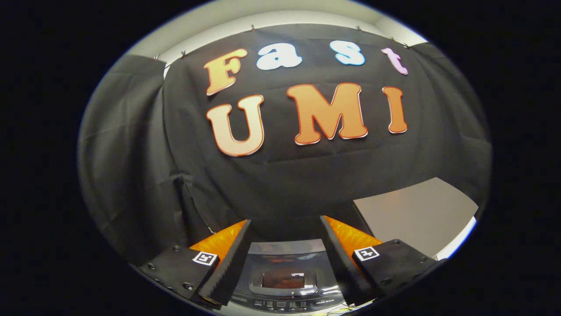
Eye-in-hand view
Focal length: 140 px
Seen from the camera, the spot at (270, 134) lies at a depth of 684 mm.
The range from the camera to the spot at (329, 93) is 601 mm.
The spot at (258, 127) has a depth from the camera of 680 mm.
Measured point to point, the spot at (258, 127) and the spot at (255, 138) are 69 mm apart.
